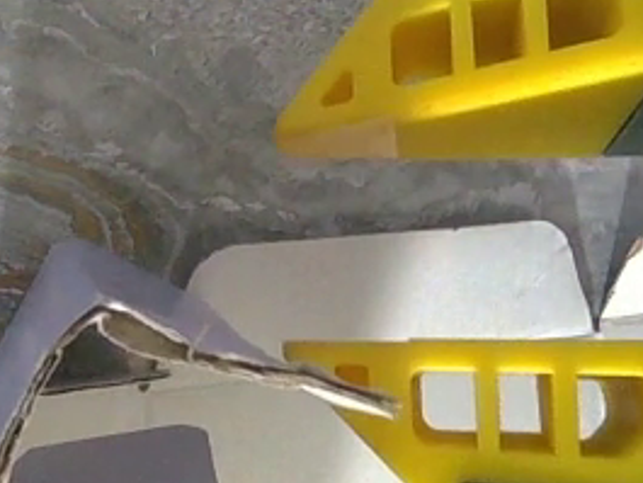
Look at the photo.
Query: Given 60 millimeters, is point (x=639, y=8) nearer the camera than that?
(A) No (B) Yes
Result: (A)
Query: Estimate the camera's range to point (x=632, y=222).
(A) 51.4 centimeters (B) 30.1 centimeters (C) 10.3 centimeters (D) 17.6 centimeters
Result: (B)
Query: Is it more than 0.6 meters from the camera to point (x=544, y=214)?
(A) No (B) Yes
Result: (A)
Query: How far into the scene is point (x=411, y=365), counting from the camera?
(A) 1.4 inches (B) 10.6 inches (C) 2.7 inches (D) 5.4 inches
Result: (D)
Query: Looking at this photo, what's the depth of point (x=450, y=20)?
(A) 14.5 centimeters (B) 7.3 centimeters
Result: (A)
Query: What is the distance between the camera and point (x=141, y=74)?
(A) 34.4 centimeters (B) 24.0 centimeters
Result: (B)
